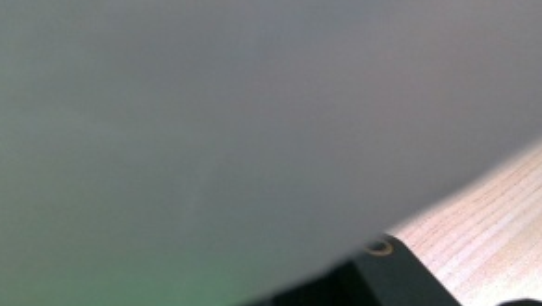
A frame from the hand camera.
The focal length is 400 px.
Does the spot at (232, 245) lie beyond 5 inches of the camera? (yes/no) no
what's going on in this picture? a big blurry grey surface fills most of the view, with a dark object and some light wood grain peeking out at the lower right.
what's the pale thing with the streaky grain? it's a light wooden surface, probably a tabletop or floor.
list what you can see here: blurry grey surface, dark object, light wood surface
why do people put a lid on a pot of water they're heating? it keeps the heat in so the water boils faster.
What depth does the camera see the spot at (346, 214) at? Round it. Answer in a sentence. Its depth is about 4 inches.
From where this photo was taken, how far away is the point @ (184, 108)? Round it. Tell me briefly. About 5 inches.
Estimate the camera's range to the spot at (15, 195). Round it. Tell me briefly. 4 inches.
